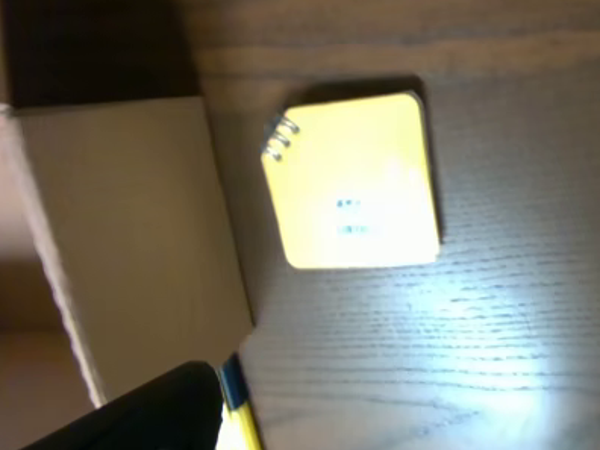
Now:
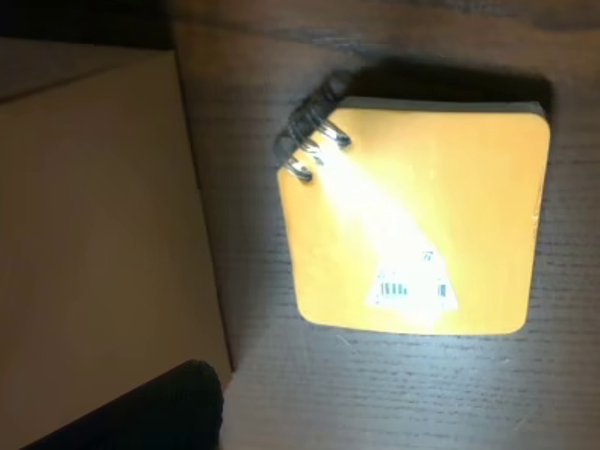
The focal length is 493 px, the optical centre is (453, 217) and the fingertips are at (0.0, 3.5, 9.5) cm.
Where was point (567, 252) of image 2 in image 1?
[462, 196]
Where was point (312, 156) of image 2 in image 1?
[280, 142]
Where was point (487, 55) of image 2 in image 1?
[379, 68]
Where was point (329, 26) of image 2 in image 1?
[287, 67]
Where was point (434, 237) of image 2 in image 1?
[364, 187]
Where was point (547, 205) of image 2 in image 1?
[439, 162]
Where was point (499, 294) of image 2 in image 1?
[415, 226]
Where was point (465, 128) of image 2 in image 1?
[366, 109]
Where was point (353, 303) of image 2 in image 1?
[322, 246]
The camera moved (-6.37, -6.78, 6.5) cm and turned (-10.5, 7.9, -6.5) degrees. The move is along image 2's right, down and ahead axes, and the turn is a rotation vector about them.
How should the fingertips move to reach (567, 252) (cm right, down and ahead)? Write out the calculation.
In image 1: (462, 196)
Lens distortion: small
With the camera's turn undone = (462, 196) rotated by (10.5, -7.9, 6.5) degrees = (401, 101)
Parallax in x = 401 - 567 = -166 px
Pixels from centre = 401 - 453 = -52 px
Depth = (focal length * move right - pixels from centre * move ahead) / parallax = (493 * (-6.37) - (-52) * 6.5) / (-166) = (-3140.41 - (-338)) / (-166) = -2802.41 / (-166) = 16.9 cm
Right of the camera = (x - centre x) * depth / focal length = (567 - 453) * 16.9 / 493 = 3.9 cm
Down from the camera = (y - centre y) * depth / focal length = (252 - 217) * 16.9 / 493 = 1.2 cm
Offset = (right, down, depth) - fingertips = (3.9, 1.2, 16.9) - (0.0, 3.5, 9.5) = (3.9, -2.3, 7.4) cm
Between the fingers? no
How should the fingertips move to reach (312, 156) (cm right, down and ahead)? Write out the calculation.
In image 1: (280, 142)
Lens distortion: small
With the camera's turn undone = (280, 142) rotated by (10.5, -7.9, 6.5) degrees = (204, 12)
Parallax in y = 12 - 156 = -144 px
Pixels from centre = 12 - 217 = -205 px
Depth = (focal length * move down - pixels from centre * move ahead) / parallax = (493 * (-6.78) - (-205) * 6.5) / (-144) = (-3342.54 - (-1332.5)) / (-144) = -2010.04 / (-144) = 14.0 cm
Right of the camera = (x - centre x) * depth / focal length = (312 - 453) * 14.0 / 493 = -4.0 cm
Down from the camera = (y - centre y) * depth / focal length = (156 - 217) * 14.0 / 493 = -1.7 cm
Offset = (right, down, depth) - fingertips = (-4.0, -1.7, 14.0) - (0.0, 3.5, 9.5) = (-4.0, -5.2, 4.5) cm
Between the fingers? no
